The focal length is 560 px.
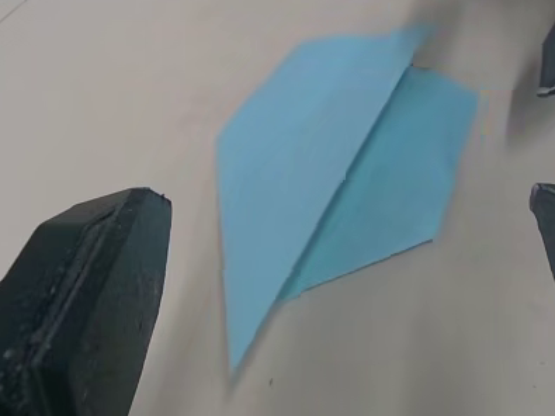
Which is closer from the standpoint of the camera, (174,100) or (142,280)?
(142,280)

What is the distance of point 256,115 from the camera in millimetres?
232

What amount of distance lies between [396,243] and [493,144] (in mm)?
61

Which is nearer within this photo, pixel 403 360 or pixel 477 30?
pixel 403 360

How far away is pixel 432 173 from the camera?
0.685 feet

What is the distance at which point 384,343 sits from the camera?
0.578 ft

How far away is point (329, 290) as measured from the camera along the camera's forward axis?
0.19m

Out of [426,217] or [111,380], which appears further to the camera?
[426,217]

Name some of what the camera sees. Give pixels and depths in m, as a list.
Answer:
- airplane [336,177]: 0.208 m

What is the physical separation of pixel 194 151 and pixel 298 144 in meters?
0.04

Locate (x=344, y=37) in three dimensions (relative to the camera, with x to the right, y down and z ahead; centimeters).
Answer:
(3.2, -8.1, 25.6)

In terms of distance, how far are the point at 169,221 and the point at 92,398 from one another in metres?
0.04

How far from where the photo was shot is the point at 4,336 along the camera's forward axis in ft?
0.20

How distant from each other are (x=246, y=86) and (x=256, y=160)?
0.143 ft

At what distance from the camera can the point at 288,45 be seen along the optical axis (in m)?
0.26

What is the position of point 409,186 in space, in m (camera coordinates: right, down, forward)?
(0.050, -0.008, 0.206)

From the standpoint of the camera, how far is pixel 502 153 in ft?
0.69

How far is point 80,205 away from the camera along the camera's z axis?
0.09 metres
